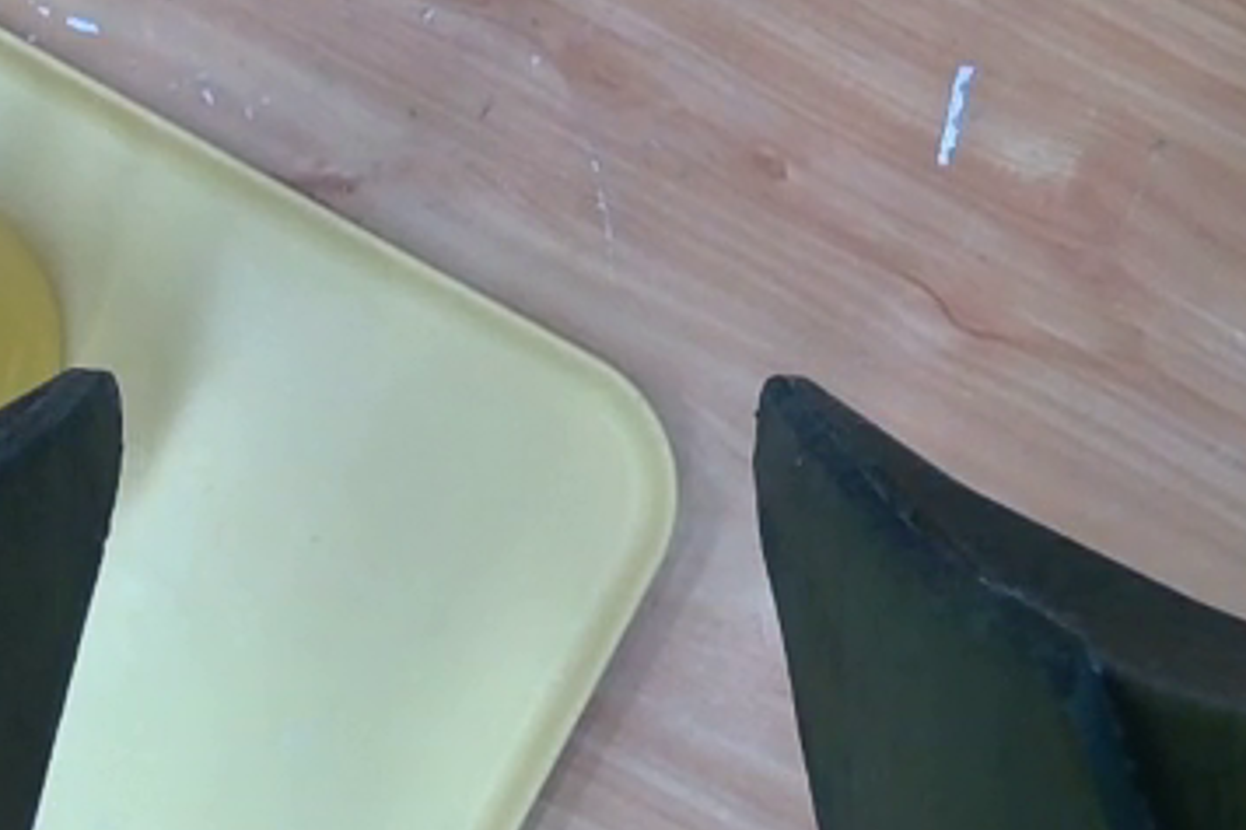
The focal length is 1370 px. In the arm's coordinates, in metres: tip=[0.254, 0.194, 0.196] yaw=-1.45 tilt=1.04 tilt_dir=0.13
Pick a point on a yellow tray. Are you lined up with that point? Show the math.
Yellow tray: pixel (397, 520)
Going straight down, the gripper lands at: (476, 441)
Gap right in the picture ≈ -0.019 m
Gap up in the picture ≈ -0.019 m
Picture right, in the arm's axes = (cos(yaw), sin(yaw)) = (cos(-1.45), sin(-1.45)) = (0.121, -0.993)
Picture up, in the arm's axes = (-sin(yaw), cos(yaw)) = (0.993, 0.121)
Move = gap right × picture right + gap up × picture up = -0.019 × (0.121, -0.993) + (-0.019) × (0.993, 0.121) = (-0.021, 0.017) m
Goal = tip + move = (0.254, 0.194) + (-0.021, 0.017) = (0.233, 0.211) m
Length of the move = √((-0.021)² + 0.017²) = 0.027 m
Lined up (within 0.02 m)? 0.027 ≥ 0.02, so no
